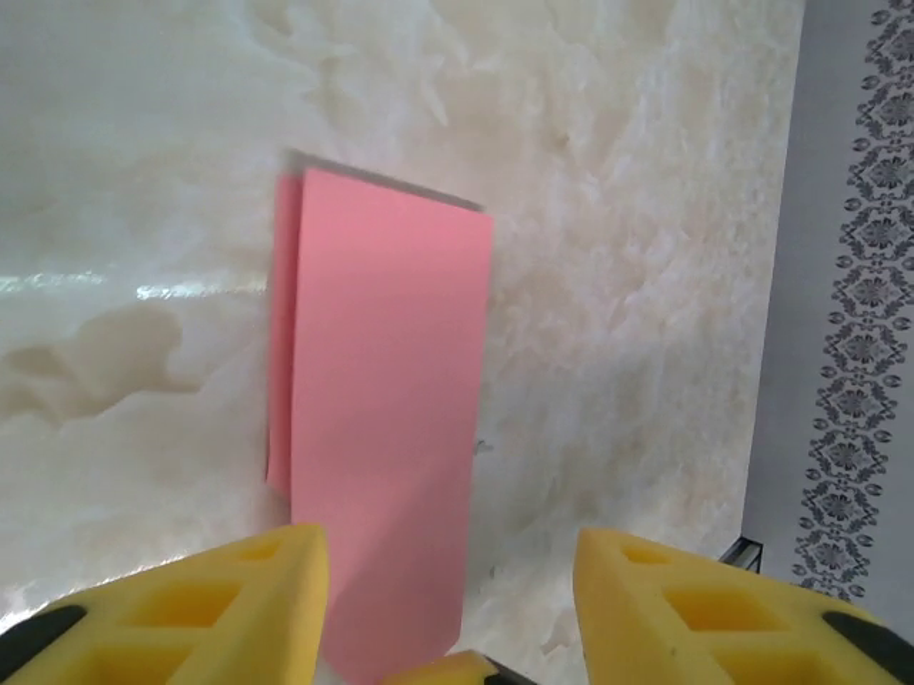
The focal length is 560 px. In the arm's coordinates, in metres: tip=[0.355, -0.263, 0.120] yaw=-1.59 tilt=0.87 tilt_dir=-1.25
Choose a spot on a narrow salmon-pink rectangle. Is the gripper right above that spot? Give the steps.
Narrow salmon-pink rectangle: pixel (387, 414)
Where the gripper would land: (183, 417)
Error right in the picture ≈ 0.076 m
Error up in the picture ≈ -0.017 m
Picture right, in the arm's axes = (cos(yaw), sin(yaw)) = (cos(-1.59), sin(-1.59)) = (-0.019, -1.000)
Picture up, in the arm's axes = (-sin(yaw), cos(yaw)) = (1.000, -0.019)
Move = error right × picture right + error up × picture up = 0.076 × (-0.019, -1.000) + (-0.017) × (1.000, -0.019) = (-0.018, -0.076) m
New position = tip + move = (0.355, -0.263) + (-0.018, -0.076) = (0.337, -0.339) m
Distance to move = √((-0.018)² + (-0.076)²) = 0.078 m
Lined up (within 0.02 m)? 0.078 ≥ 0.02, so no
